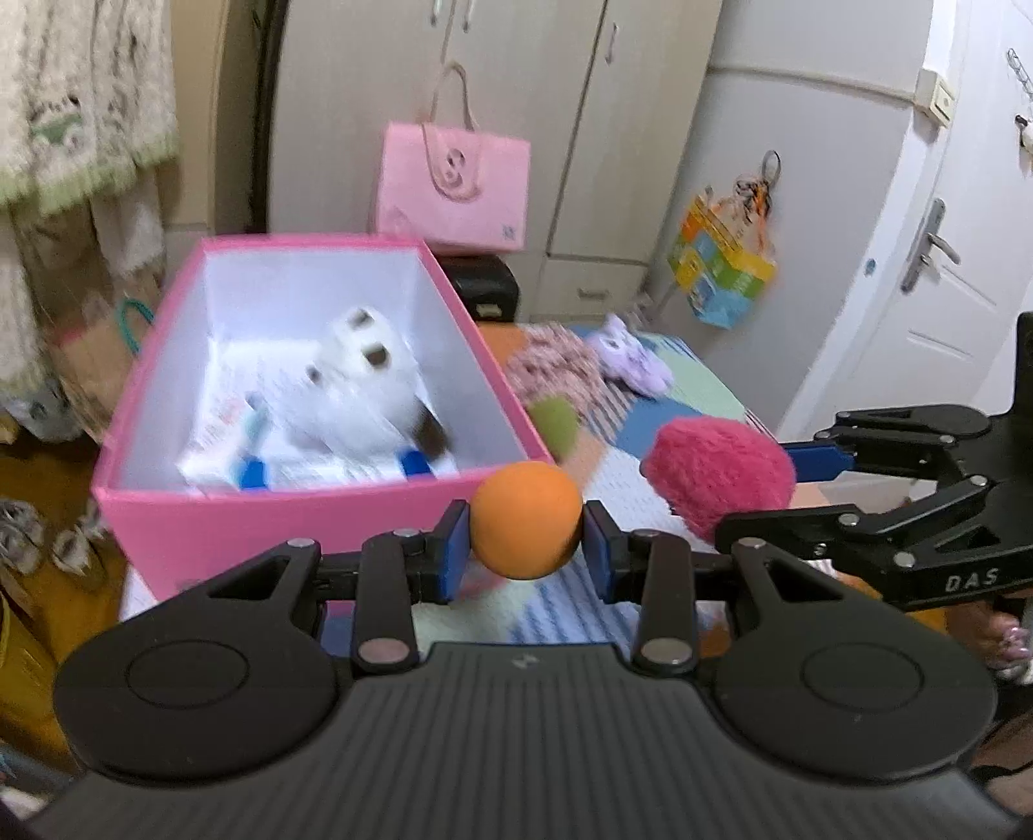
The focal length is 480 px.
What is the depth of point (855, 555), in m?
0.126
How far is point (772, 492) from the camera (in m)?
0.167
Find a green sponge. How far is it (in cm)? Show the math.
Position in the image: (554, 415)
Endpoints: (544, 399), (572, 449)
Size in pixels = √((572 - 544)² + (449 - 399)²) = 57 px
True size ≈ 4.6 cm
Depth = focal length × true size / size in pixels = 480 × 4.6 / 57 = 38.7 cm
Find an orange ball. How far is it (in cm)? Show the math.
Position in the image: (525, 514)
Endpoints: (526, 461), (526, 579)
Size in pixels = 579 - 461 = 118 px
True size ≈ 3.5 cm
Depth = focal length × true size / size in pixels = 480 × 3.5 / 118 = 14.2 cm
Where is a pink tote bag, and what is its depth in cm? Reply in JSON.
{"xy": [453, 188], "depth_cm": 93.3}
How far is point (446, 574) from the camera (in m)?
0.104
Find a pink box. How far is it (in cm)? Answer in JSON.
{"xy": [238, 287], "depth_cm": 36.9}
